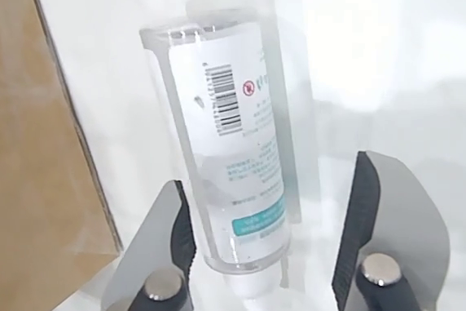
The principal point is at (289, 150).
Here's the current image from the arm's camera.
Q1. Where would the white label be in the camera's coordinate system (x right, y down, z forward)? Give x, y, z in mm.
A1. (-22, -27, 132)

